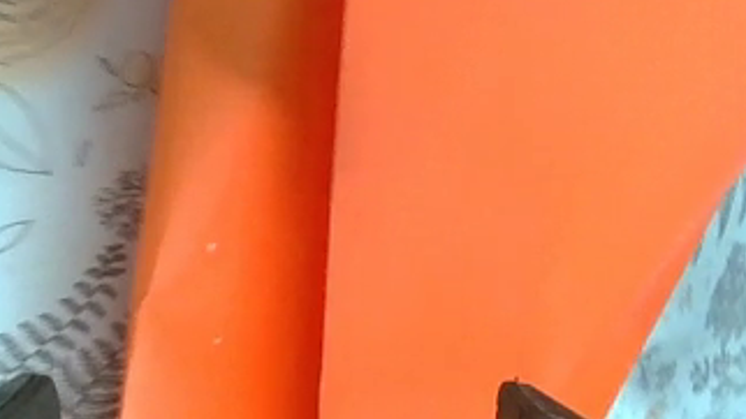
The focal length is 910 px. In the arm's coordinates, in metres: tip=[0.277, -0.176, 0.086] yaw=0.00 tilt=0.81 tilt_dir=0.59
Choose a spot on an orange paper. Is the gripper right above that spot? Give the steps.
Orange paper: at (462, 142)
Spot straight below the gripper: (122, 297)
Offset right in the picture ≈ 0.090 m
Offset up in the picture ≈ 0.016 m
Picture right, in the arm's axes = (cos(yaw), sin(yaw)) = (cos(0.00), sin(0.00)) = (1.000, 0.000)
Picture up, in the arm's axes = (-sin(yaw), cos(yaw)) = (0.000, 1.000)
Move = offset right × picture right + offset up × picture up = 0.090 × (1.000, 0.000) + 0.016 × (0.000, 1.000) = (0.090, 0.016) m
New position = tip + move = (0.277, -0.176) + (0.090, 0.016) = (0.367, -0.160) m
Distance to move = √(0.090² + 0.016²) = 0.091 m
Lined up (within 0.02 m)? 0.091 ≥ 0.02, so no
